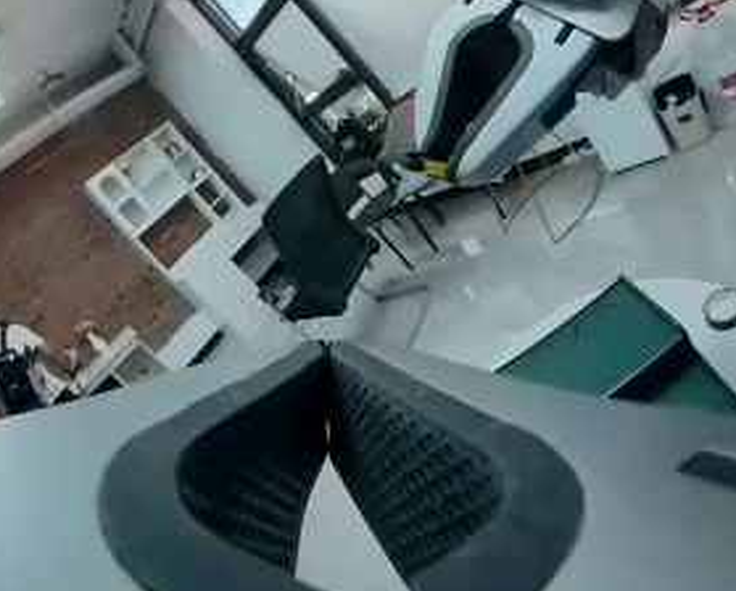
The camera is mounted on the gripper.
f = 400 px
Could you estimate how much farther pixel (3, 43) is from the camera than the box located at (637, 341)? Answer in meters.
1.32
how far away is the box located at (637, 341) from pixel (125, 220)
Answer in meters.
4.27
Estimate the distance between the camera and pixel (141, 67). Answer in meters.
3.46
Pixel (505, 304) and pixel (478, 196): distance? Answer in meters.
1.19
